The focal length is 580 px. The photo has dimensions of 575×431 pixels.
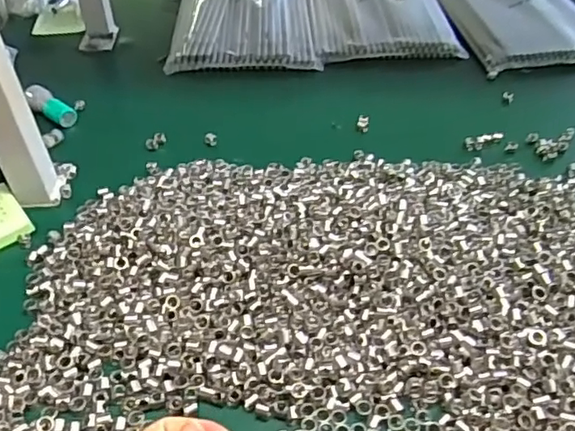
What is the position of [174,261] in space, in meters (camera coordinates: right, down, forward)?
(-0.087, 0.036, 0.447)

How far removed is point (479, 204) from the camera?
0.503 m

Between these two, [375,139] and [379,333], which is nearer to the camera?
[379,333]

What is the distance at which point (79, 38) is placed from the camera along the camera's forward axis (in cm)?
77.7

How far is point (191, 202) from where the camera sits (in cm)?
49.5

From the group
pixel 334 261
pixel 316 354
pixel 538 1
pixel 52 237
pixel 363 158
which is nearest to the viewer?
pixel 316 354

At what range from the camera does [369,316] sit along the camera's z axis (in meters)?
0.400

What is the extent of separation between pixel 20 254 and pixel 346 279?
270 millimetres

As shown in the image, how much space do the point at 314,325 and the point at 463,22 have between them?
1.815ft

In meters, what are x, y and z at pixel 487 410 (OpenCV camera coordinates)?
(0.124, 0.121, 0.348)

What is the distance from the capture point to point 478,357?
0.374 meters

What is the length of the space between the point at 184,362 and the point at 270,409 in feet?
0.222

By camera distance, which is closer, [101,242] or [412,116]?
[101,242]

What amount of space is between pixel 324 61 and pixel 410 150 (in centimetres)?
19.0

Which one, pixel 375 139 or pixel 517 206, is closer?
pixel 517 206

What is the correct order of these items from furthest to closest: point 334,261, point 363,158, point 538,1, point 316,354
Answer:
point 538,1 > point 363,158 > point 334,261 > point 316,354

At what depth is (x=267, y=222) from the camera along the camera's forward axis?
1.504ft

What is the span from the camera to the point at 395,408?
0.358 m

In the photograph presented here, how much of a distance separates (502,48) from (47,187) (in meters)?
0.540

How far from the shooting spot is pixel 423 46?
721mm

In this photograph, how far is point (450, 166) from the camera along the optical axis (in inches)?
21.14

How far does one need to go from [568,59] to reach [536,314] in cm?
43.4

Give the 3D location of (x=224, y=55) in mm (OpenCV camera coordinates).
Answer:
(-75, -192, 706)
